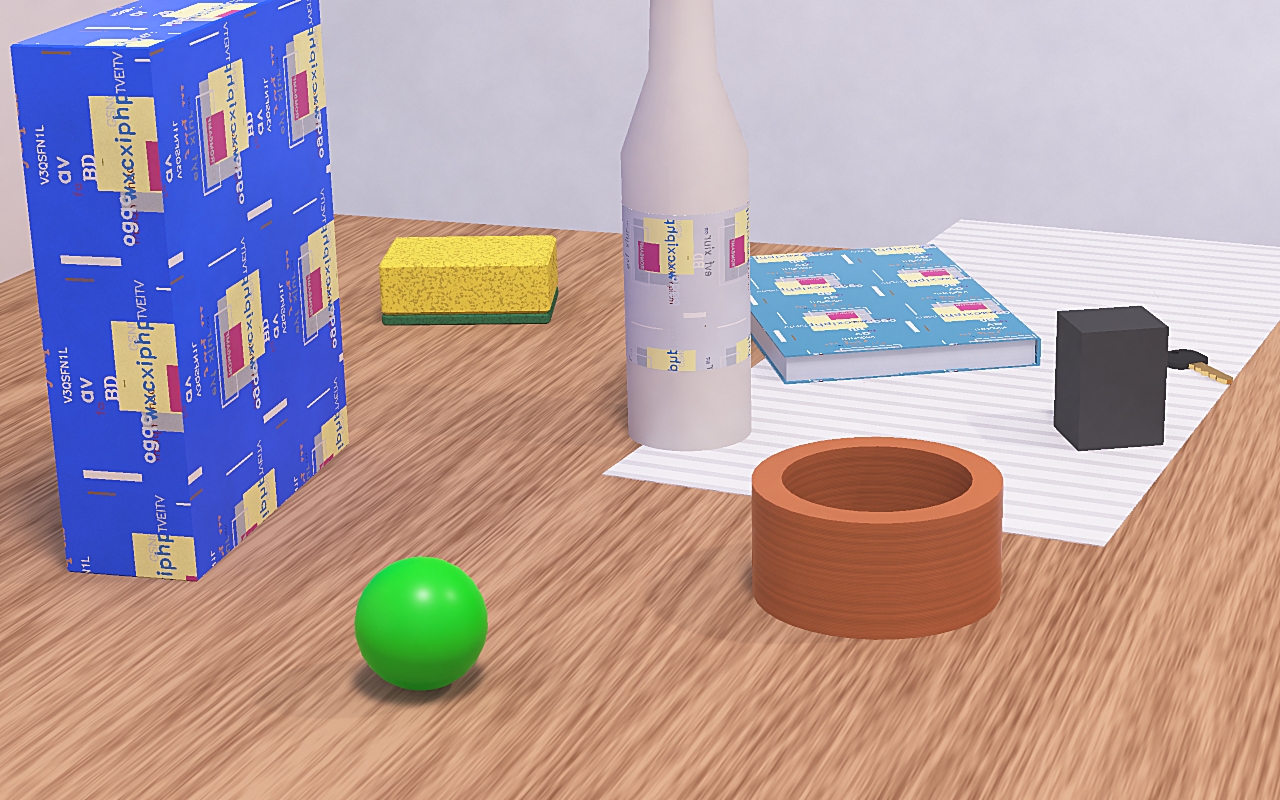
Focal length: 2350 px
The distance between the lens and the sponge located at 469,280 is 132 cm.
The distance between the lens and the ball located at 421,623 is 85 cm.
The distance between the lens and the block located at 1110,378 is 109 cm.
